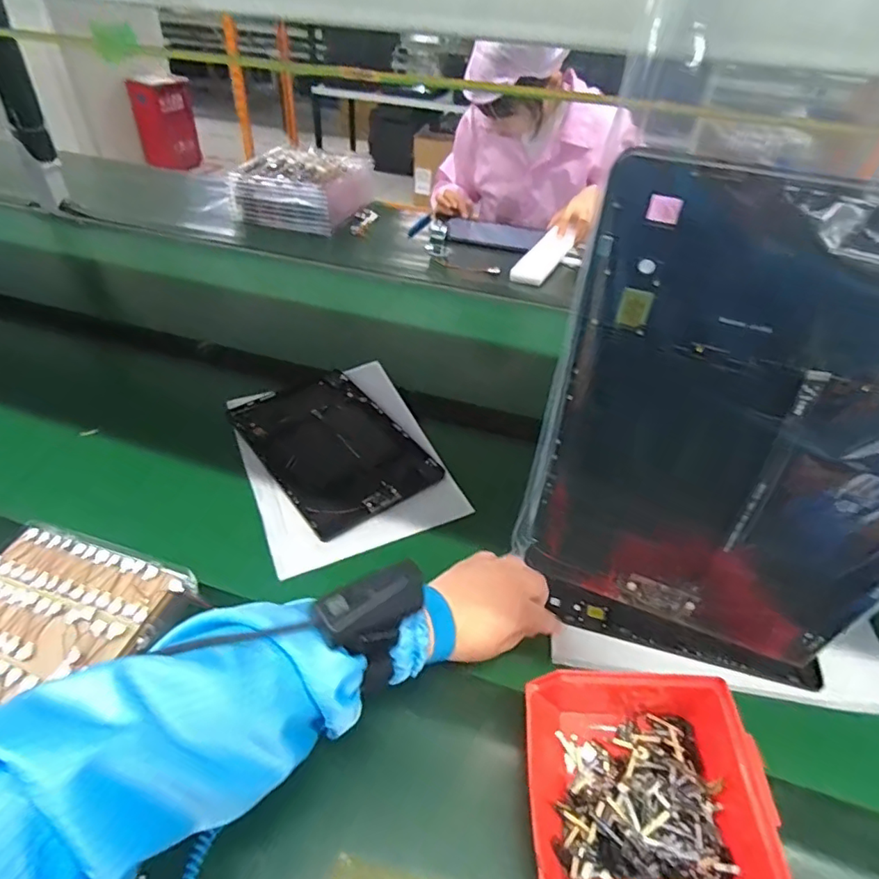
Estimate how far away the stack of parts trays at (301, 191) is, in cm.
116.3
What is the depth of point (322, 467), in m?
0.634
